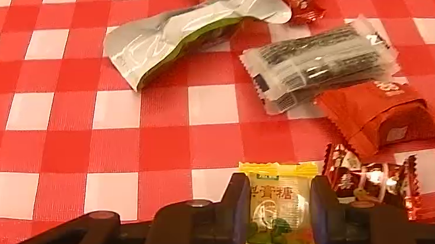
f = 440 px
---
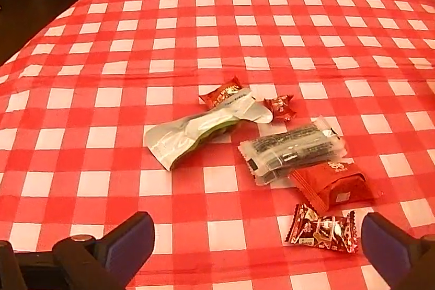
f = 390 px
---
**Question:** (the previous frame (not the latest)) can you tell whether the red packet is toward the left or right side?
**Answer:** Right.

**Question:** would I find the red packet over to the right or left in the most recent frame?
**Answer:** Right.

